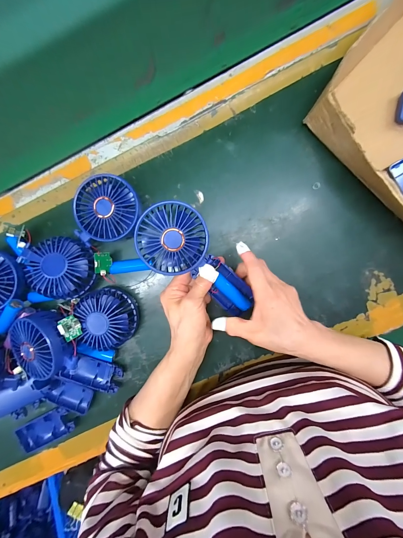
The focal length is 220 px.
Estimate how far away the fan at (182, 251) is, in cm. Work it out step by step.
Endpoints: (158, 202), (236, 315)
Real span ≈ 18.0 cm
Span in the image = √((236 - 158)² + (315 - 202)²) = 137 px
Distance from the camera = focal length × real span / span in the image = 220 × 18.0 / 137 = 28.9 cm
